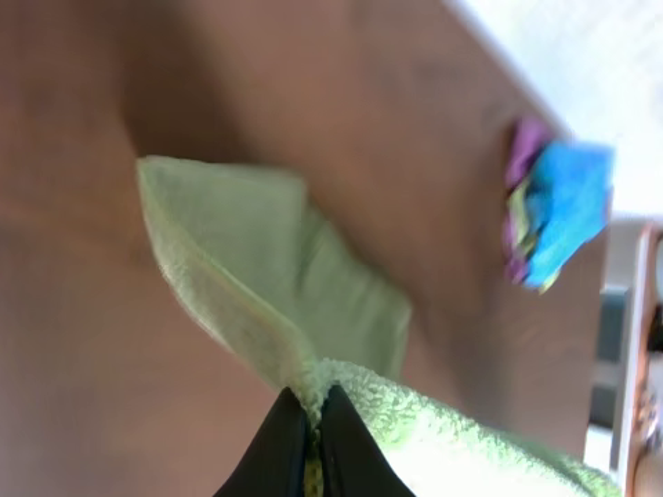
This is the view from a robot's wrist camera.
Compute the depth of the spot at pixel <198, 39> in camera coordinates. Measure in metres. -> 0.276 metres
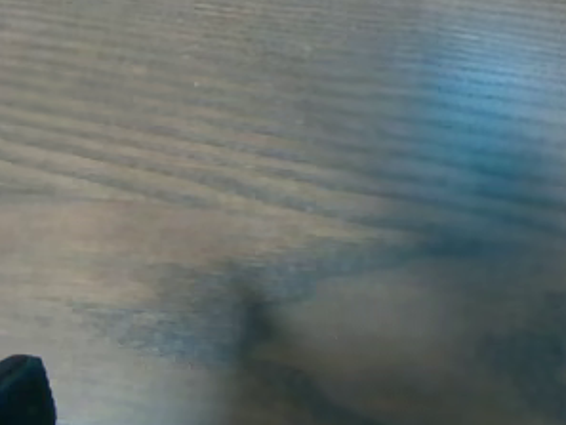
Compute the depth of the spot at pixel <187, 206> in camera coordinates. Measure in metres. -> 0.200 metres
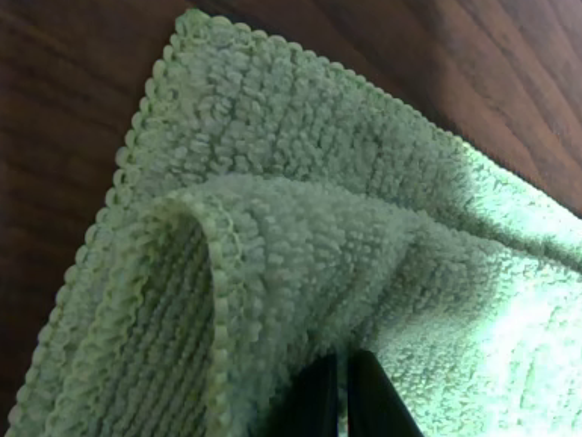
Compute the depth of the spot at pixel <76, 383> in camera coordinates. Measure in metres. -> 0.071 metres
